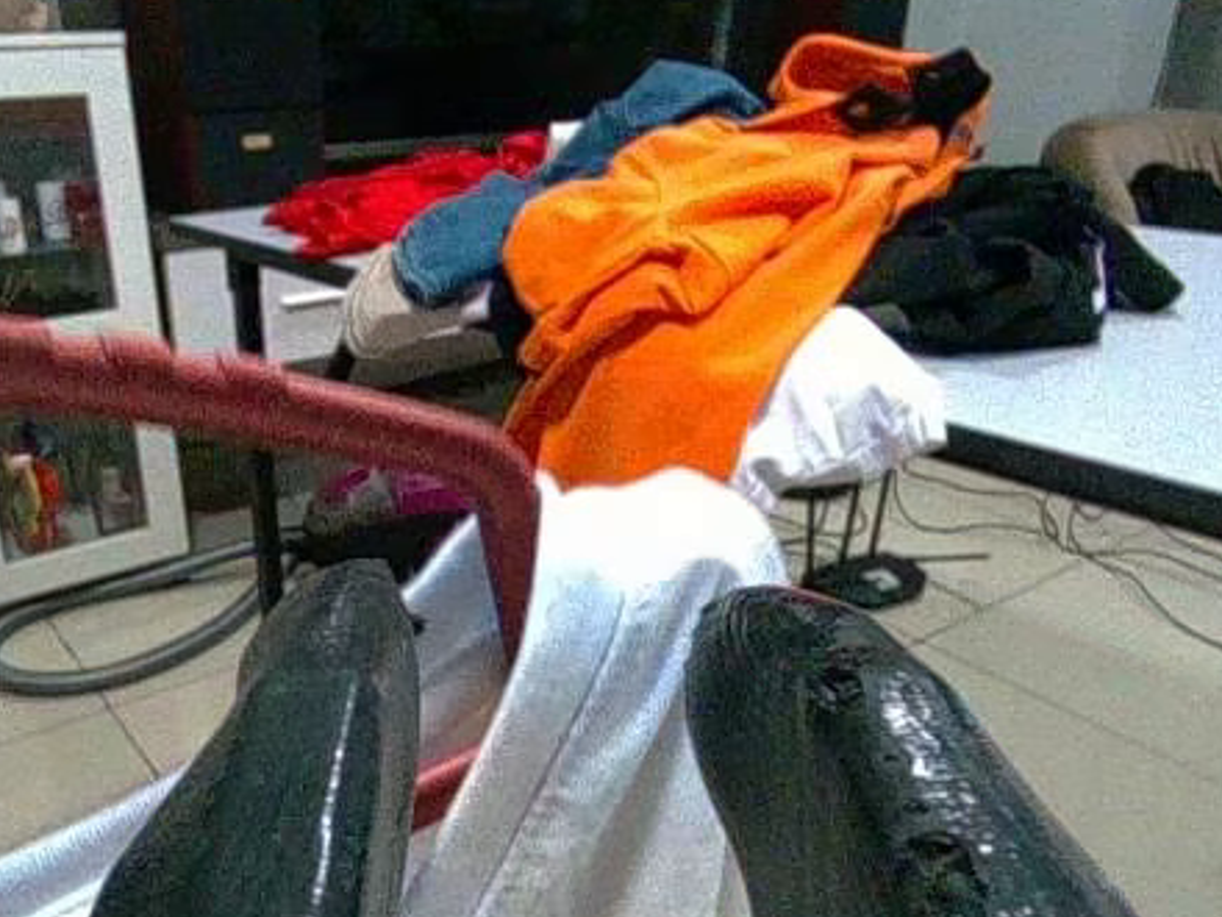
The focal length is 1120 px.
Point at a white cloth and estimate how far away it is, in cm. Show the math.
Location: (854, 404)
Opposite edges: (779, 383), (881, 474)
Span in the image = sqrt((881 - 779)**2 + (474 - 383)**2) = 137 px
Physical span ~ 7.3 cm
Distance from the camera = focal length * physical span / span in the image = 1120 * 7.3 / 137 = 59.7 cm
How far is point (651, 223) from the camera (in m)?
0.67
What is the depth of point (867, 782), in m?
0.07
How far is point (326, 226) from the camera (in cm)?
96.0
